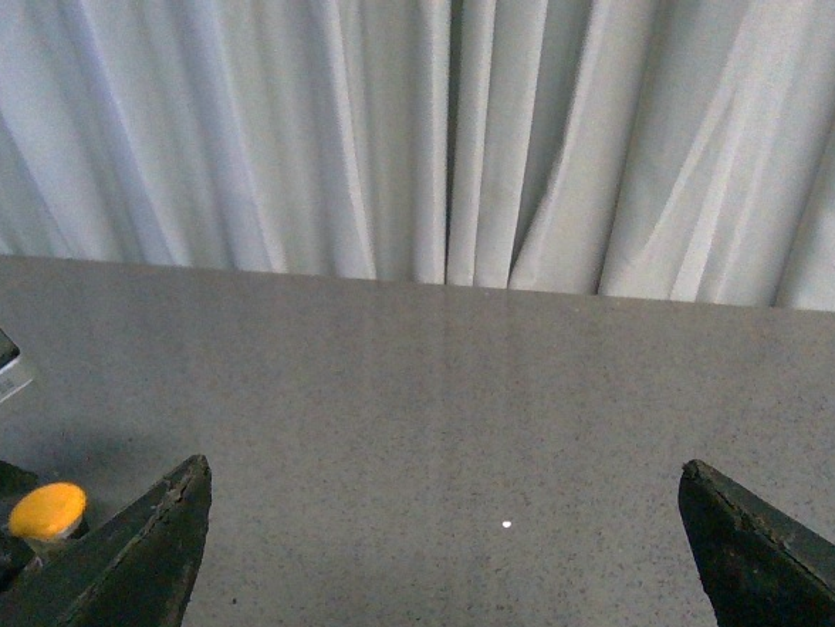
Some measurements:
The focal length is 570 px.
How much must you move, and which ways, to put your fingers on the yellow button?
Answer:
20.1 centimetres left, 16.3 centimetres down and 14.8 centimetres forward
